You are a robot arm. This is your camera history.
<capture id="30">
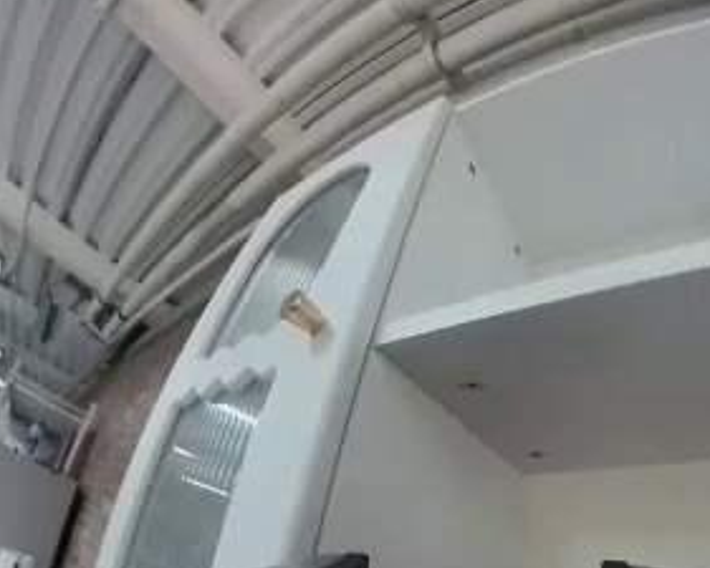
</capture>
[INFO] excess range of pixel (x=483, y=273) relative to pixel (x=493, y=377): 15.6 centimetres
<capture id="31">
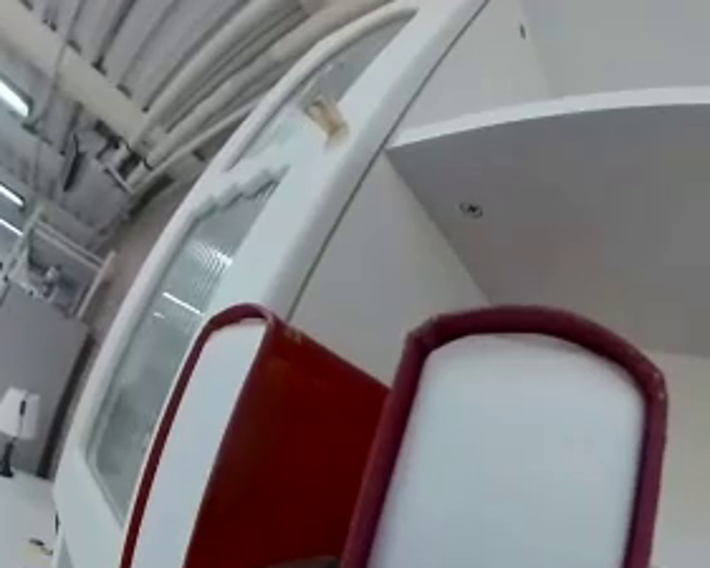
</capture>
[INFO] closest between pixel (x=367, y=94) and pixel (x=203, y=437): Pixel (x=203, y=437)
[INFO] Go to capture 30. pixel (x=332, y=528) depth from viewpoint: 15.3 centimetres
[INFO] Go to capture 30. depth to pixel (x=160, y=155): 200.0 centimetres
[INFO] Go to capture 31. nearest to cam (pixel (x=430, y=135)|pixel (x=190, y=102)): Pixel (x=430, y=135)
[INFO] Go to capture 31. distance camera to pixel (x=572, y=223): 20.2 centimetres
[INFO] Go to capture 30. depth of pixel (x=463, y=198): 37.6 centimetres
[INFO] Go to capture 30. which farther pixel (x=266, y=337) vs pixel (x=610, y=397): Pixel (x=266, y=337)
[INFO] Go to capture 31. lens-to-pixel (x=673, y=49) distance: 30.3 centimetres
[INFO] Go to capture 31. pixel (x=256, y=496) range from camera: 11.1 centimetres
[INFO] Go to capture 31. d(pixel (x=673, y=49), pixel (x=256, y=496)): 52.0 centimetres
